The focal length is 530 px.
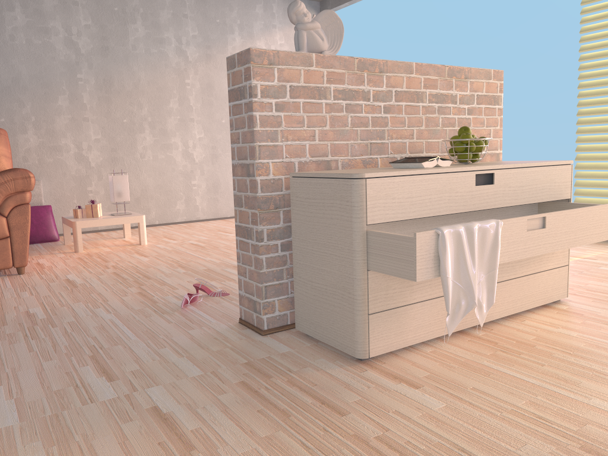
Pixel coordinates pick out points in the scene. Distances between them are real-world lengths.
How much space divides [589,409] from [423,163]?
92 centimetres

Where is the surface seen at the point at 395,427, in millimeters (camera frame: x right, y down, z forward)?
(225, 493, 1299)

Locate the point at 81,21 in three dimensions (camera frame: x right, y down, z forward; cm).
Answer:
(-206, -192, 488)

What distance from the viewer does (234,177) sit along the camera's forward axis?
2.07 m

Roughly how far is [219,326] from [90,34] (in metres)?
3.93

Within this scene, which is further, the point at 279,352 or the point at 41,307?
the point at 41,307

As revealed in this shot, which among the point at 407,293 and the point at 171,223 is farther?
the point at 171,223

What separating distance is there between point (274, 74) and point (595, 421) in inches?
57.6

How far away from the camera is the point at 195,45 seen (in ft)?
18.0

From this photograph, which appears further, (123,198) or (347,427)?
(123,198)

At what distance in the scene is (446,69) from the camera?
2397 mm

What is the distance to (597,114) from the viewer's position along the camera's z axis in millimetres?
3723

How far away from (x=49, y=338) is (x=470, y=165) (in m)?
1.77

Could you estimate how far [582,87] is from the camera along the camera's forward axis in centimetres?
378

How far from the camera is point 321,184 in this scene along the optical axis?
1762mm

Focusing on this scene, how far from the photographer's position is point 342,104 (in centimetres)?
210

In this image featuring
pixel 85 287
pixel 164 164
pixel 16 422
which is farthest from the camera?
pixel 164 164

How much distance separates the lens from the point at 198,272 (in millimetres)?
3142

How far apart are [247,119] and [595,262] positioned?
2289mm

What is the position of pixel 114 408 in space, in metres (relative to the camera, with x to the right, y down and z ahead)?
(-0.52, 0.50, 1.45)

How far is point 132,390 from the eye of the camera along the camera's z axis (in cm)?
156

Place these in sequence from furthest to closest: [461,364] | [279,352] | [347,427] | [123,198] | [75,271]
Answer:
[123,198]
[75,271]
[279,352]
[461,364]
[347,427]

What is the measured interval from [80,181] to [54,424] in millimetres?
4029
